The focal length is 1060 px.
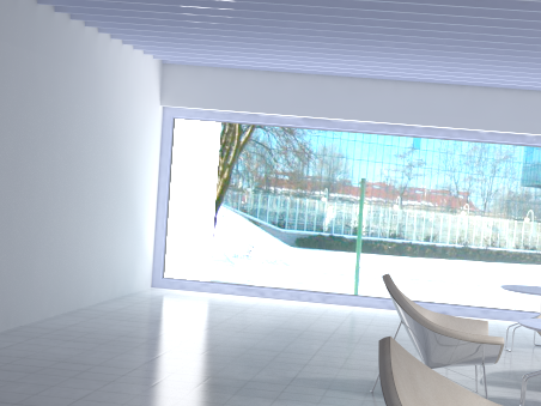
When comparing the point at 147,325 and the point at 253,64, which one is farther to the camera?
the point at 253,64

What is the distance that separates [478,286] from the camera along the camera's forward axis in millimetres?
12951

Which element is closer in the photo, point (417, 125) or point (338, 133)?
point (417, 125)

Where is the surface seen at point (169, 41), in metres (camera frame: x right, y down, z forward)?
(-0.91, -1.46, 9.92)

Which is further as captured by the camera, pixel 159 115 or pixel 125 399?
pixel 159 115

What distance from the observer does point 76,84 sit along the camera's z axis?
30.2ft

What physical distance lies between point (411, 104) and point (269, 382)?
210 inches

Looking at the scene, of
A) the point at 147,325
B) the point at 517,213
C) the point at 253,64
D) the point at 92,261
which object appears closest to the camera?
the point at 147,325

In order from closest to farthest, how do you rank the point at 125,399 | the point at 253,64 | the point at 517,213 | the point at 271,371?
the point at 125,399, the point at 271,371, the point at 253,64, the point at 517,213

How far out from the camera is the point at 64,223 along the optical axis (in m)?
9.12

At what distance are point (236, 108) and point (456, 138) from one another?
2391mm

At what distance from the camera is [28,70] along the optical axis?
26.9ft

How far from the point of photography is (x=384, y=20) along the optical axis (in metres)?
7.85

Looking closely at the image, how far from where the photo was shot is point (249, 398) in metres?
6.16

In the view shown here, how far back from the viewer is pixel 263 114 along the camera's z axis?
38.5 feet

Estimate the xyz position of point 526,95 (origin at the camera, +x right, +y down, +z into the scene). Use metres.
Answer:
(2.68, -1.13, 11.12)

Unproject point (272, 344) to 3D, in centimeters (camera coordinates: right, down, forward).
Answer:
(1, 111, 833)

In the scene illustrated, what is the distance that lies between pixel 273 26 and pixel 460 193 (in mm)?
5318

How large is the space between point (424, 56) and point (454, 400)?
241 inches

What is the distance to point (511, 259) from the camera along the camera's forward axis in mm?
12880

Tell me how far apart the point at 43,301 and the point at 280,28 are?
2.94 metres

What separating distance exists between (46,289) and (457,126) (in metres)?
4.77

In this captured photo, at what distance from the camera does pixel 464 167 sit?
511 inches
